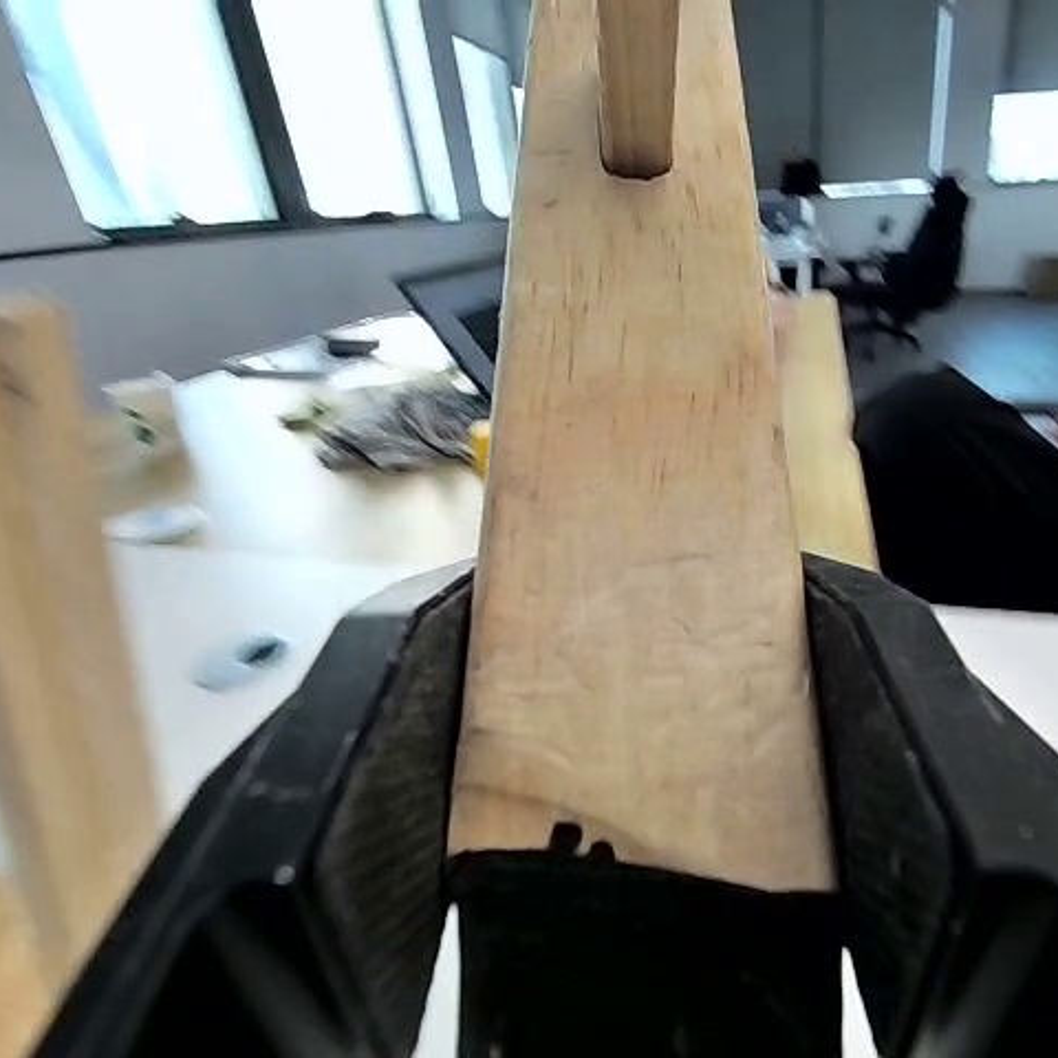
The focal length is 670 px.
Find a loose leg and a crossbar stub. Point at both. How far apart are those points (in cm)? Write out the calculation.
Loose leg: pixel (646, 552), depth ≈ 8.6 cm
Crossbar stub: pixel (635, 80), depth ≈ 10.4 cm
Gap in the image plane ≈ 7.3 cm
Depth gap = 10.4 - 8.6 = 1.8 cm
Straight-line distance = √(gap in the image plane² + depth gap²) = √(7.3² + 1.8²) = 7.5 cm
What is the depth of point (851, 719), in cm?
6.8
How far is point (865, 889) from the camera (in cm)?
6.2
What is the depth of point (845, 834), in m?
0.068
